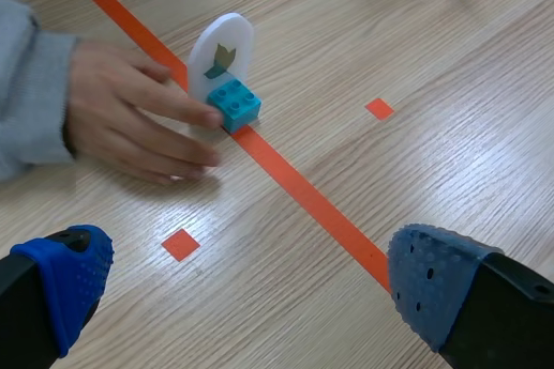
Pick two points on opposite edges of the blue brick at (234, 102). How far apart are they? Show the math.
True size ~ 3.6 cm
Endpoints: (222, 85), (248, 122)
Apparent size = sqrt((248 - 222)**2 + (122 - 85)**2) = 45 px
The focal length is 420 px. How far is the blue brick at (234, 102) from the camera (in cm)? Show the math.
Distance from the camera = focal length * true size / apparent size = 420 * 3.6 / 45 = 33.6 cm
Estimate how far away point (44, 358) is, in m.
0.096
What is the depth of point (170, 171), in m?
0.312
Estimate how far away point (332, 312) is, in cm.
28.2
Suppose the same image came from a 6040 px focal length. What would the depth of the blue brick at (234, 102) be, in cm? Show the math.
Distance from the camera = focal length * true size / apparent size = 6040 * 3.6 / 45 = 483.2 cm
